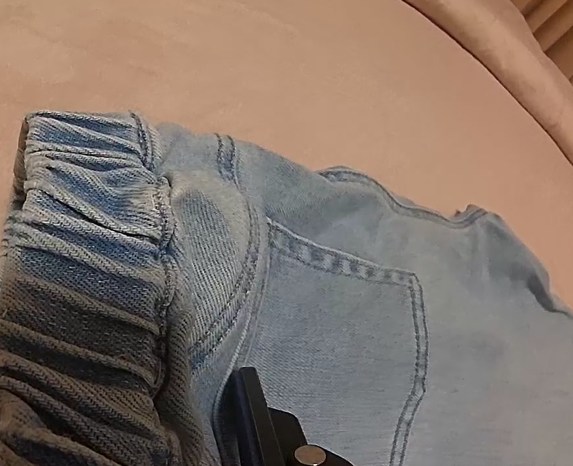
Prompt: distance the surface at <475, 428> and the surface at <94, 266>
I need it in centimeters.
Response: 20.8

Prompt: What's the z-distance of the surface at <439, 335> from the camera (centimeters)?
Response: 18.8

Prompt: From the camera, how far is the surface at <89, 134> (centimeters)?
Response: 9.0

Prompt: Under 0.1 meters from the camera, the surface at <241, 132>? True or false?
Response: False.

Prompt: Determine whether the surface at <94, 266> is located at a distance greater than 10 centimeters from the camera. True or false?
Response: False.

